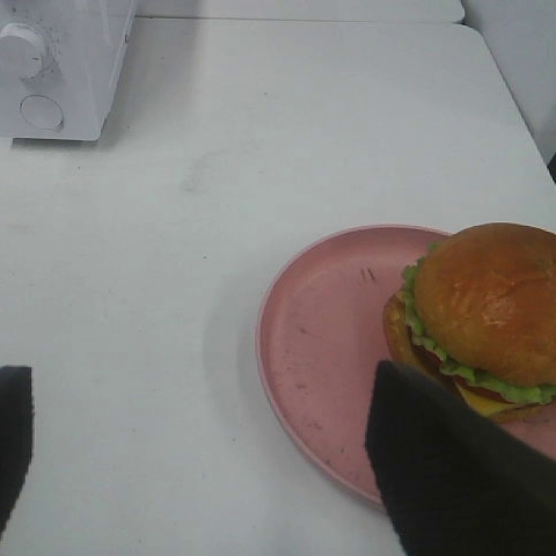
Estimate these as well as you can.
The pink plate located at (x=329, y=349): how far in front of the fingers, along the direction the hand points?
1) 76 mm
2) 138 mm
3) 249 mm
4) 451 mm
3
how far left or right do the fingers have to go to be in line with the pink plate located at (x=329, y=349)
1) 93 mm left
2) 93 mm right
2
